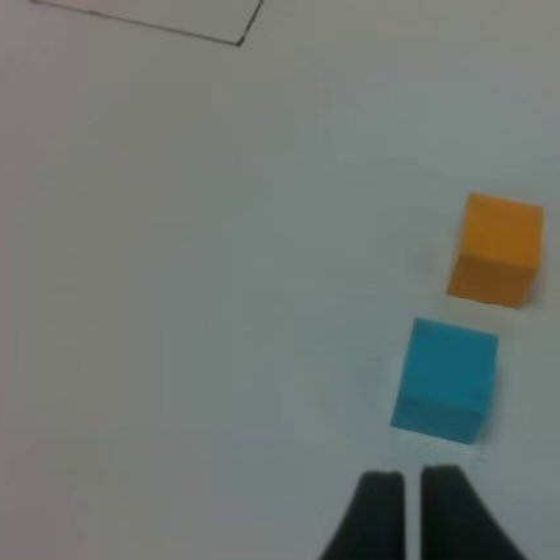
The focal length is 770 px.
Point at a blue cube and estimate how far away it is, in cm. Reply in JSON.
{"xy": [447, 380], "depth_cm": 34.7}
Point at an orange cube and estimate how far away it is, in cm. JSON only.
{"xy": [498, 249], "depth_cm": 38.5}
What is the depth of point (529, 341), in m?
0.41
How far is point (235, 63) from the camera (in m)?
0.50
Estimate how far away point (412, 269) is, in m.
0.42
